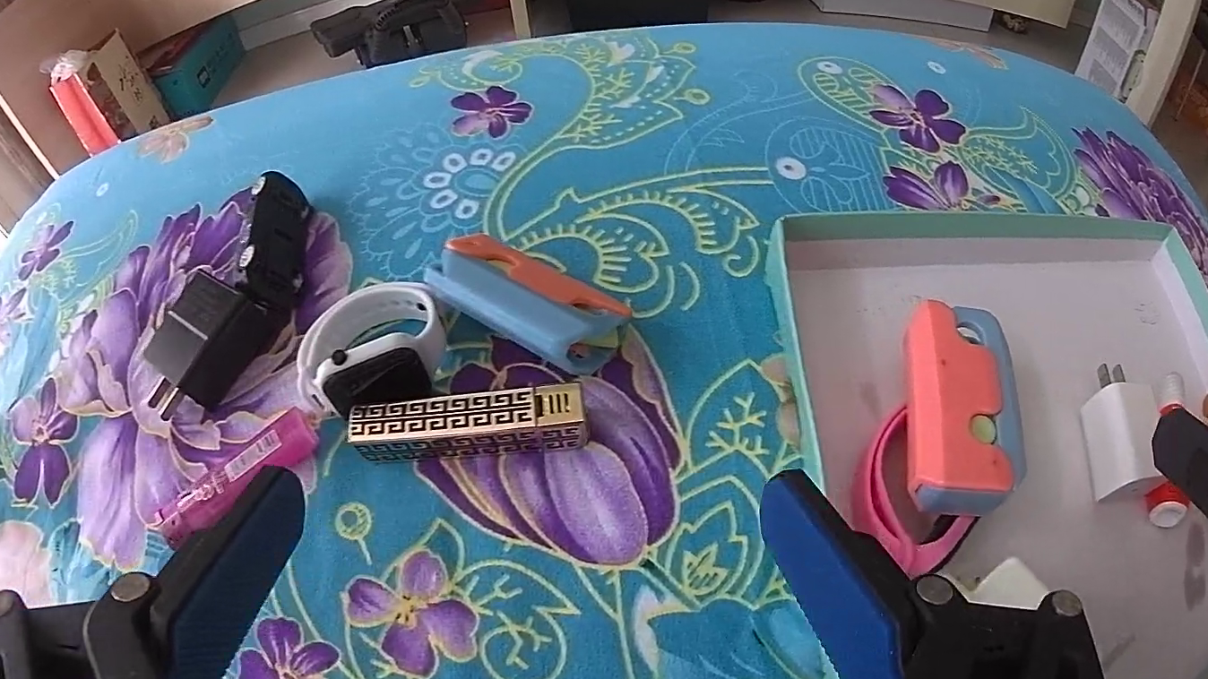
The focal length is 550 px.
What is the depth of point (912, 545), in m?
0.122
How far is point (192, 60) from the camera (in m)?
1.185
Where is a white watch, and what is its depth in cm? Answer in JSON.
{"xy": [395, 366], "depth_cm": 18.6}
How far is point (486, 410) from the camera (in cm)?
17.7
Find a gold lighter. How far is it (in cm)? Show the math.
Location: (500, 419)
Edges: (348, 437), (585, 414)
Apparent span = sqrt((585 - 348)^2 + (437 - 414)^2) = 238 px
True span: about 8.0 cm
Distance from the camera = focal length * true span / apparent span = 550 * 8.0 / 238 = 18.5 cm
